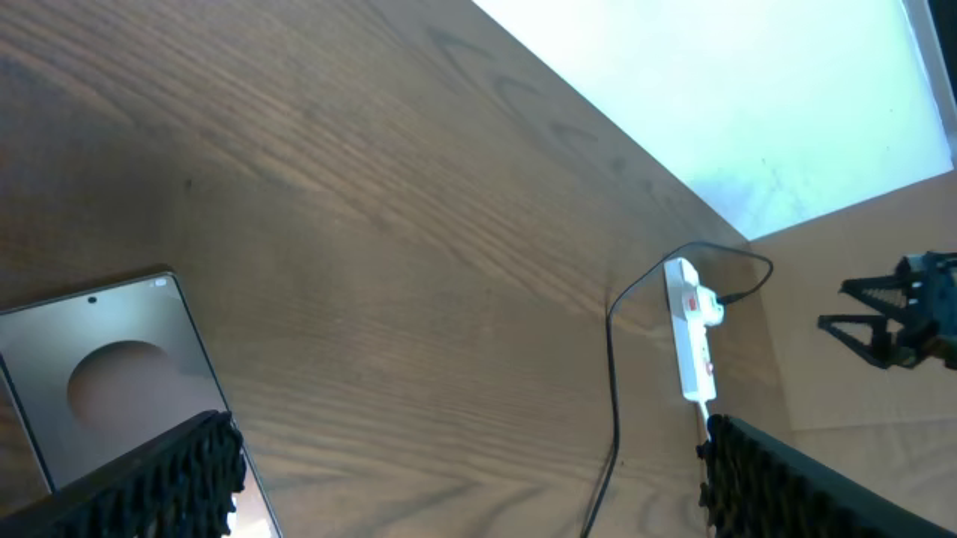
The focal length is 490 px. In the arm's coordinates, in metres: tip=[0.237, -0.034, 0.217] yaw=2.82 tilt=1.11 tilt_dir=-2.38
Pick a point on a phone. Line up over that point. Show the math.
Phone: pixel (106, 374)
Where the gripper would land: (171, 477)
Offset right in the image ~ -0.040 m
Offset up in the image ~ 0.046 m
Image right, in the arm's axes = (cos(yaw), sin(yaw)) = (cos(2.82), sin(2.82)) = (-0.949, 0.316)
Image up, in the arm's axes = (-sin(yaw), cos(yaw)) = (-0.316, -0.949)
Move = offset right * image right + offset up * image up = -0.040 * (-0.949, 0.316) + 0.046 * (-0.316, -0.949) = (0.023, -0.056) m
Goal = tip + move = (0.237, -0.034) + (0.023, -0.056) = (0.260, -0.090) m
Length of the move = sqrt(0.023**2 + (-0.056)**2) = 0.061 m
Already lined up (within 0.02 m)? 0.061 >= 0.02, so no
